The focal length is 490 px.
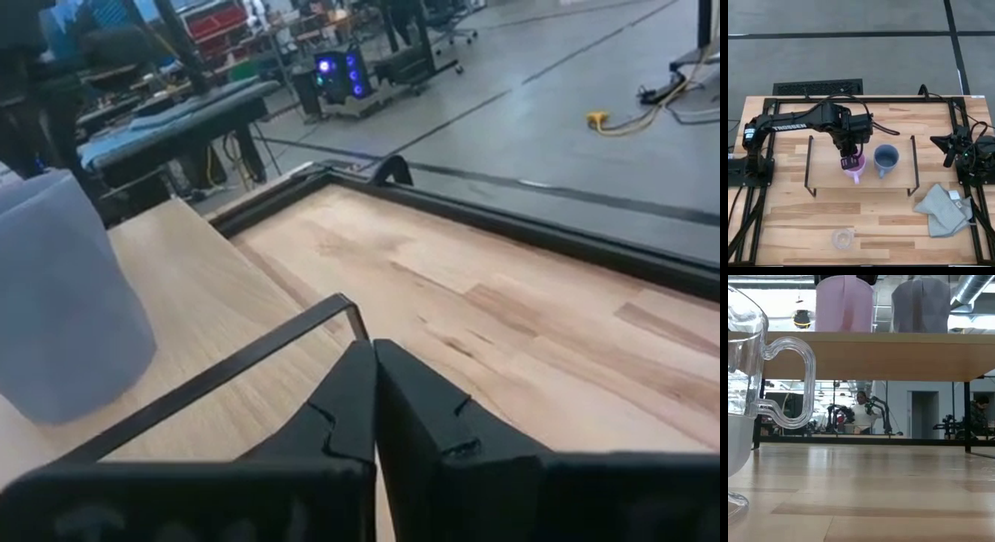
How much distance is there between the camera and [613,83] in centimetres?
336.3

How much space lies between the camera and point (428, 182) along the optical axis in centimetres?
297.5

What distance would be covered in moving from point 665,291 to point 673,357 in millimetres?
72

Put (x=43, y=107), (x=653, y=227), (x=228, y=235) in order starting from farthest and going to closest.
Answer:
(x=653, y=227) > (x=228, y=235) > (x=43, y=107)

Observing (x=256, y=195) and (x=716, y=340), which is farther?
(x=256, y=195)

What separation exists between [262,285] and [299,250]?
14.77 inches

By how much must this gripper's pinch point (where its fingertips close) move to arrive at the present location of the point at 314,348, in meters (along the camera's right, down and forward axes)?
(-0.017, 0.007, 0.054)

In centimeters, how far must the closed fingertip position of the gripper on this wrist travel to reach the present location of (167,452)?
7.9

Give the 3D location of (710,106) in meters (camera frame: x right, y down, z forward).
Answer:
(1.821, -0.858, 2.681)

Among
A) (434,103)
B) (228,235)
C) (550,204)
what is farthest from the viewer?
(434,103)

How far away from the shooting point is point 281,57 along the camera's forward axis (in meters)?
4.803

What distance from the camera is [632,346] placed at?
1.152 feet

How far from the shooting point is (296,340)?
16.7cm

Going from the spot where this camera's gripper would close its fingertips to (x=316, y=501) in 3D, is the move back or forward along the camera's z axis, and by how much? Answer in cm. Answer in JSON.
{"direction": "back", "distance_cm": 7.4}

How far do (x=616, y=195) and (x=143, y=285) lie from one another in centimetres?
231.6

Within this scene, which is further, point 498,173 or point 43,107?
point 498,173

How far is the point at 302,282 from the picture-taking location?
572 millimetres

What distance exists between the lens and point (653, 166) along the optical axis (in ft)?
7.706

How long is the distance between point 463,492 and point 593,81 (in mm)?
4051

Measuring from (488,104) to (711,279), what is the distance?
3.763 meters

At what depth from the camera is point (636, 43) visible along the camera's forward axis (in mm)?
3931

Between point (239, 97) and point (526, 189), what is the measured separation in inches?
70.41

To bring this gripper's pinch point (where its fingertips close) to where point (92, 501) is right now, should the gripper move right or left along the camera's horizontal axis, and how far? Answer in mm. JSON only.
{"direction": "left", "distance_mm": 22}

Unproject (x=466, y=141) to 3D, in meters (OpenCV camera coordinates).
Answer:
(0.697, -0.855, 3.321)

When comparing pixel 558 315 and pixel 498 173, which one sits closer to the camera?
pixel 558 315

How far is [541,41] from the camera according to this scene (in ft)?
15.739

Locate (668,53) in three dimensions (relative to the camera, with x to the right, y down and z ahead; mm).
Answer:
(2103, -1486, 3499)
